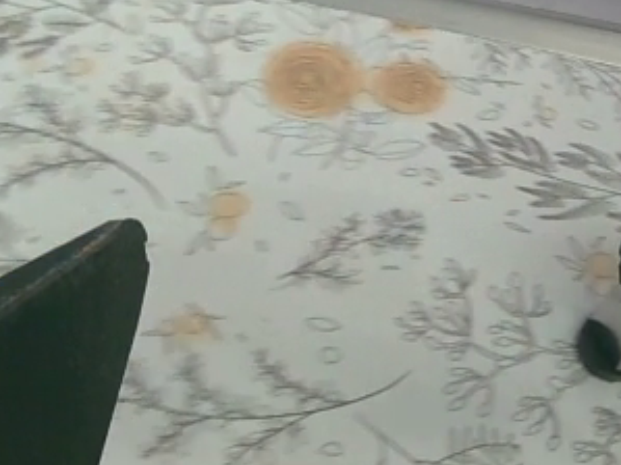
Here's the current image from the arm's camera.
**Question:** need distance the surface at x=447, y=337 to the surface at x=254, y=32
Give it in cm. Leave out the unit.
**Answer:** 15.5

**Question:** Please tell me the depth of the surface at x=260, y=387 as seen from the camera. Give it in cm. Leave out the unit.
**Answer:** 27.7

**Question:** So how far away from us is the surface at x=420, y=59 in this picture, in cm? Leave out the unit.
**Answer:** 33.4

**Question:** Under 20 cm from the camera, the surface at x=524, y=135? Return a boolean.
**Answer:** false

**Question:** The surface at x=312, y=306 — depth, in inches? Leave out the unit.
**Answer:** 11.3

